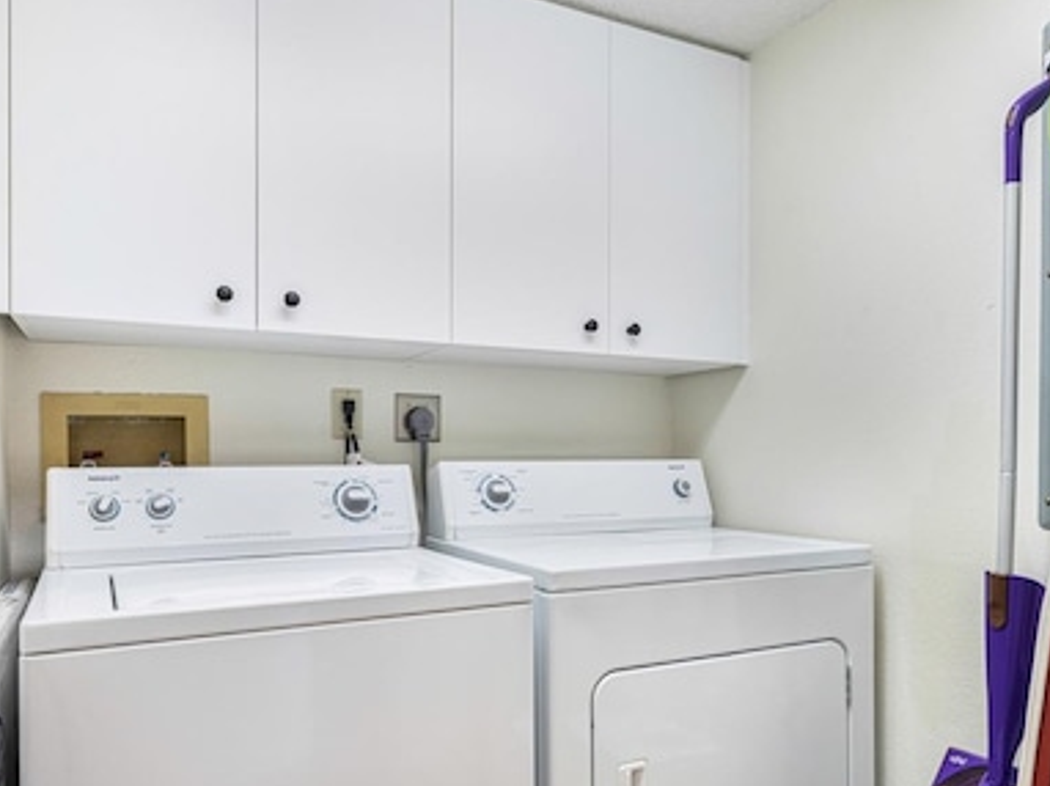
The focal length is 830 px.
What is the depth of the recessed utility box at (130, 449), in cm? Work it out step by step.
Endpoints: (40, 447), (210, 447)
True size ≈ 38.3 cm
Apparent size = 210 − 40 = 170 px
Distance = focal length × true size ÷ apparent size = 830 × 38.3 ÷ 170 = 187.0 cm
